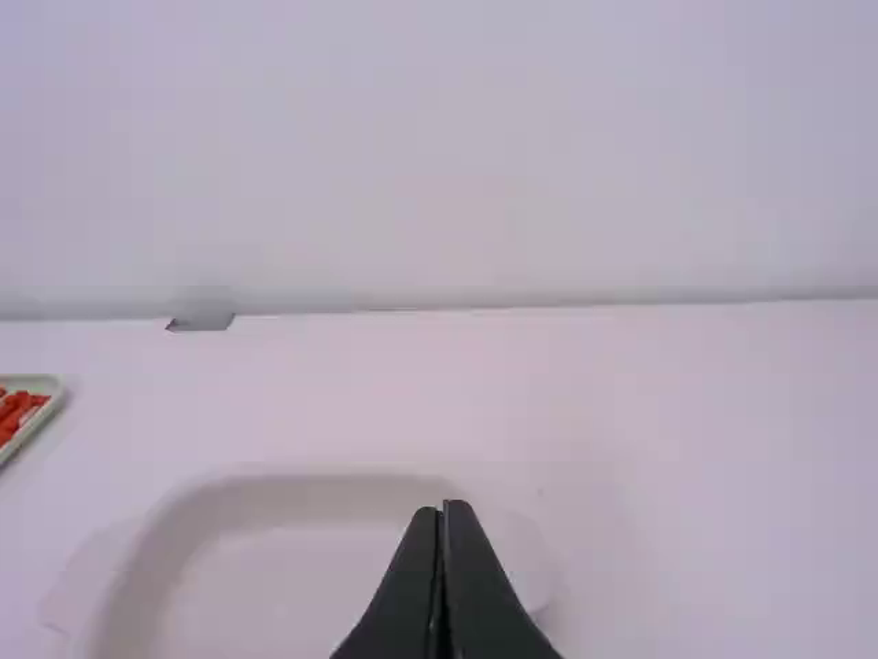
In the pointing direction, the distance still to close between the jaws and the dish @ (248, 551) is 160 mm.
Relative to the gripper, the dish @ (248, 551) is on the left.
